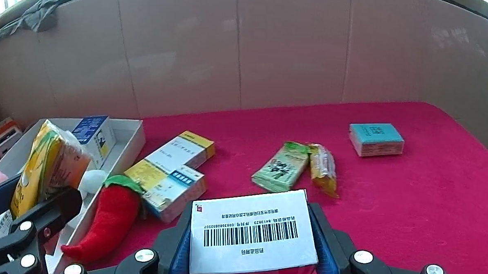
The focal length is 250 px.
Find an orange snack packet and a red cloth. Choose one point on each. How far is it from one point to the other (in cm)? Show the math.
Orange snack packet: at (323, 172), depth ≈ 27.9 cm
Red cloth: at (419, 228), depth ≈ 22.9 cm
Difference in the image plane ≈ 12.6 cm
Depth difference = 27.9 − 22.9 = 5.0 cm
Distance = √(difference in the image plane² + depth difference²) = √(12.6² + 5.0²) = 13.6 cm
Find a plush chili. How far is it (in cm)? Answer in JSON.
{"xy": [107, 220], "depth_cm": 21.5}
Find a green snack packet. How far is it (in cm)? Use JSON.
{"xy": [284, 172], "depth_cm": 30.2}
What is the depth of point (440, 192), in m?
0.266
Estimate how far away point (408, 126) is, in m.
0.400
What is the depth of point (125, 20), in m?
0.353
